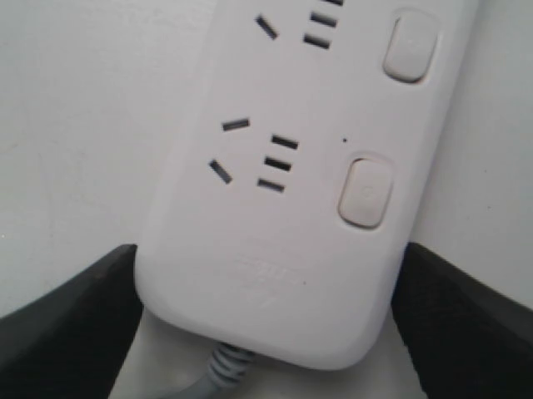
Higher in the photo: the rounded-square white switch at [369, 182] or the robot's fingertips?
The rounded-square white switch at [369, 182].
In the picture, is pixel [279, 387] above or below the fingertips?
Below.
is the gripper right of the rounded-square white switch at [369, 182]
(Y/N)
N.
